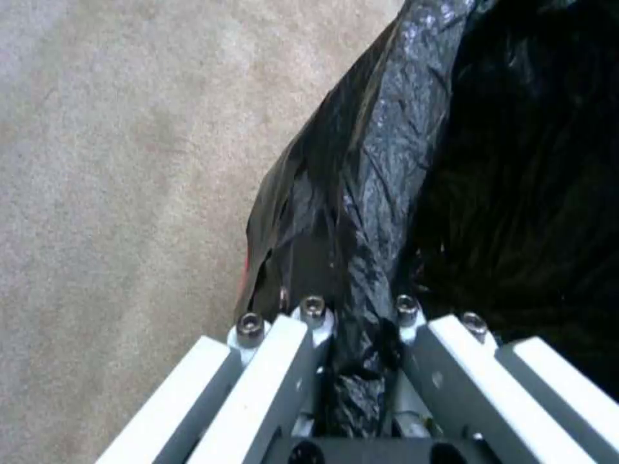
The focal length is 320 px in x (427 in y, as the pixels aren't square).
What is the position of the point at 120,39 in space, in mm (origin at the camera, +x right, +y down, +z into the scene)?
(-281, -214, 463)

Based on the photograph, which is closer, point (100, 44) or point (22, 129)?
point (22, 129)

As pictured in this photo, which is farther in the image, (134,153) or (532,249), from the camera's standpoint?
(134,153)

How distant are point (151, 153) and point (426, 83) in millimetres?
403

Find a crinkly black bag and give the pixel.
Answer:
(387, 160)

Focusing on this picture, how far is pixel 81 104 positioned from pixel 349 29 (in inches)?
23.01

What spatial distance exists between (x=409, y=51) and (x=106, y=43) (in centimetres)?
49.6

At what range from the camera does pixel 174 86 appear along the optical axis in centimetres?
47.6

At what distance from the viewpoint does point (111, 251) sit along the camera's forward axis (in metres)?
0.357

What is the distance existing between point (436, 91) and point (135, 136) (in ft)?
1.376

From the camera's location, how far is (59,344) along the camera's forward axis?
307 mm

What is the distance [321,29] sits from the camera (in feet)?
2.318

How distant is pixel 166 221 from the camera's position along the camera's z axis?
0.397 m

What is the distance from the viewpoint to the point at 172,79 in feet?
1.573

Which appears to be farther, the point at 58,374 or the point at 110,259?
the point at 110,259

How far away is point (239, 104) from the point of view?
52.1 cm

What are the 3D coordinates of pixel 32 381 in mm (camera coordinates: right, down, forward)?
(-257, 104, 289)

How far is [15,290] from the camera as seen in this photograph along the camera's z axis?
307mm
